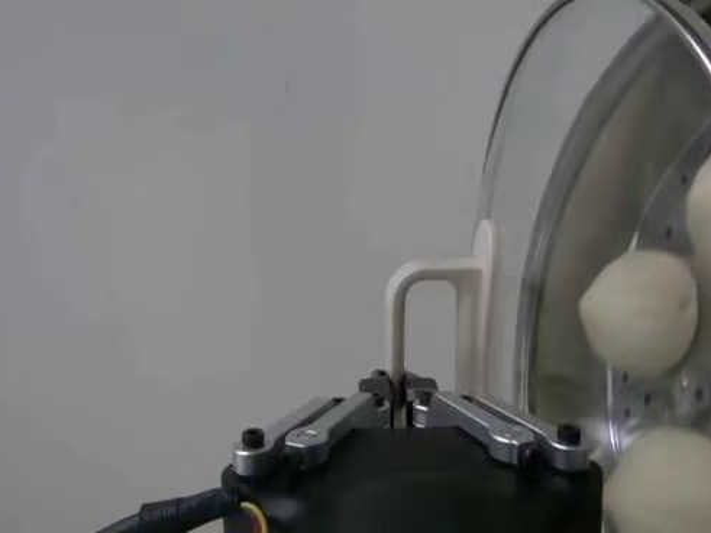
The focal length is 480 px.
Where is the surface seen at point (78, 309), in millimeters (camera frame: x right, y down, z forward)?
(-332, 51, 579)

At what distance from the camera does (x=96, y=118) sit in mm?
553

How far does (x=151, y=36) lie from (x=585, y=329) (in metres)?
0.533

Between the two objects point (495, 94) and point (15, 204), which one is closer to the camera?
point (495, 94)

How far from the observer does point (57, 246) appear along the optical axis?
1.881 feet

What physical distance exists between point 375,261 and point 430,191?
0.100 meters

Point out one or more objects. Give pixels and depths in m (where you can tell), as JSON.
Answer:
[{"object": "baozi", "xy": [640, 310], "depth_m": 0.263}, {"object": "handle", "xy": [396, 316]}, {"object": "lid", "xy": [529, 219]}]

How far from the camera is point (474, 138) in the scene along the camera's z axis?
524 mm

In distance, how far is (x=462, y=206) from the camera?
0.534 m

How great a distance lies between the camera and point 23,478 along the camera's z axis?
0.602m

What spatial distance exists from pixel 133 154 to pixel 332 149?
0.230 metres

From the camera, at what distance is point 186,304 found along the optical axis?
570mm

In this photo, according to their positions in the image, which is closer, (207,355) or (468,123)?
(468,123)

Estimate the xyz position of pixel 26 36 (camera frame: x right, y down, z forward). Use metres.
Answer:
(-0.370, -0.258, 0.545)

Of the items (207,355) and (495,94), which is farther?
(207,355)

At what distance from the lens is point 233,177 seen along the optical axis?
0.547 m

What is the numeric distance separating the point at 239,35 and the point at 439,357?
1.400 ft

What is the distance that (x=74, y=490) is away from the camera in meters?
0.603
